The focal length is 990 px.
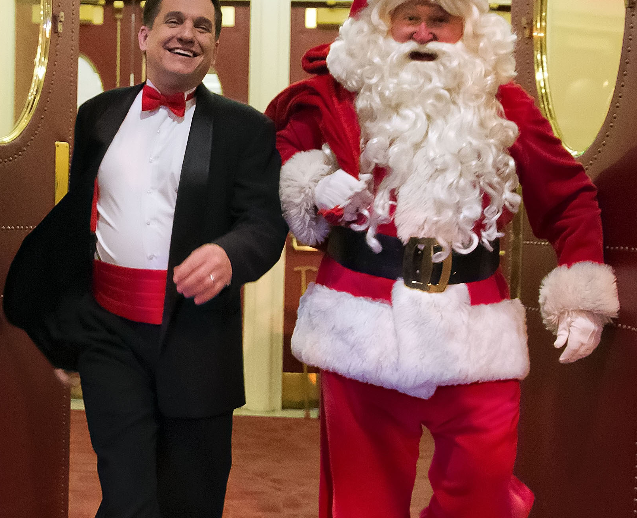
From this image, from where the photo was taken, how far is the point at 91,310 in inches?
85.6

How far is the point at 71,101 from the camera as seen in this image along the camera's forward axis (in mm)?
2916

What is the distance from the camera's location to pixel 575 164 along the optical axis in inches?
89.0

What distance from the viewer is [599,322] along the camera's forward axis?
2210 mm

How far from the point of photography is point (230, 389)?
220cm

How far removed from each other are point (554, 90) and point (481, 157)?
660mm

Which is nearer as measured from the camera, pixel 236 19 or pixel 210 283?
pixel 210 283

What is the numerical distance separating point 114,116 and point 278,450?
312cm

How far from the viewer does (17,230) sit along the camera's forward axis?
2632mm

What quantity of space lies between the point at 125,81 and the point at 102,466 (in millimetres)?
4390

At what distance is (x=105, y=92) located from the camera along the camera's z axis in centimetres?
230

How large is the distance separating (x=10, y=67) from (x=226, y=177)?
0.94m

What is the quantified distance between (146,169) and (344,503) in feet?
2.86

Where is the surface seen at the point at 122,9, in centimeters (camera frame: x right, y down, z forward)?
(-120, -152, 608)

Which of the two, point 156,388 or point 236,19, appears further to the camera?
point 236,19

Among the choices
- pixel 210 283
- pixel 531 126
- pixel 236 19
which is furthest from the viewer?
pixel 236 19

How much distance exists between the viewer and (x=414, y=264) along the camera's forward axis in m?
2.15

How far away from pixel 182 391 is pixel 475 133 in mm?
843

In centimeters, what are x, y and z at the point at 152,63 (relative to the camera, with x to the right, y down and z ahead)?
(-37, -43, 220)

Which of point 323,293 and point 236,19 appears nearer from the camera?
point 323,293

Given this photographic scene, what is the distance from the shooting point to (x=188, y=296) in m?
2.04

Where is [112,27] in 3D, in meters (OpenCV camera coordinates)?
(-1.26, -1.41, 6.10)

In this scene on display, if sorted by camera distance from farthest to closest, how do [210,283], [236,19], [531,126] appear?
1. [236,19]
2. [531,126]
3. [210,283]
